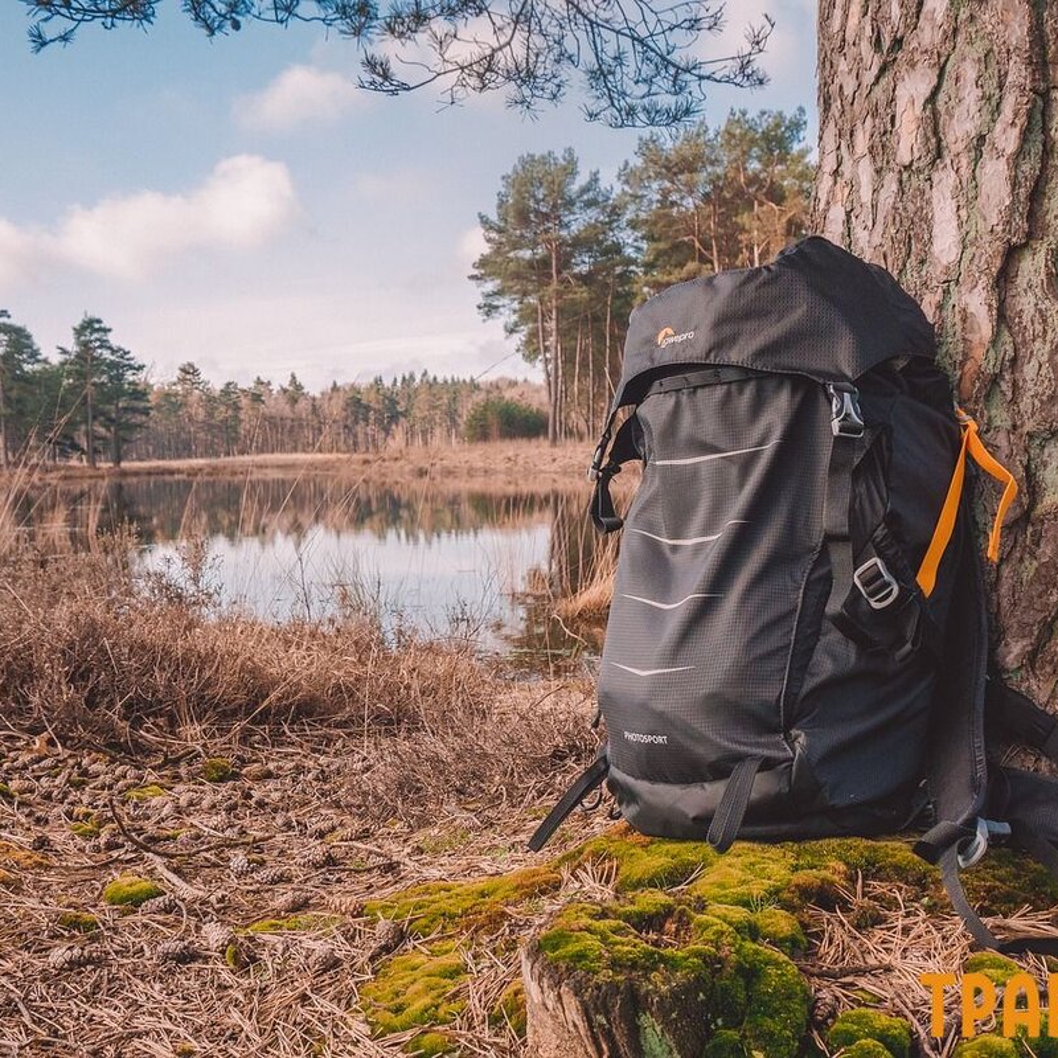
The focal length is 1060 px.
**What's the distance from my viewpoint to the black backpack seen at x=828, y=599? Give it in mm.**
928 mm.

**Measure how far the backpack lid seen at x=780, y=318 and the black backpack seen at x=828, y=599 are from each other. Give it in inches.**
10.2 in.

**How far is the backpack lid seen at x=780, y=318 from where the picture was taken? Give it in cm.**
96.3 cm.

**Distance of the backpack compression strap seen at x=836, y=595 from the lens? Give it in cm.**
92.2 cm.

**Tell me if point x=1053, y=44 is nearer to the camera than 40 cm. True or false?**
False.

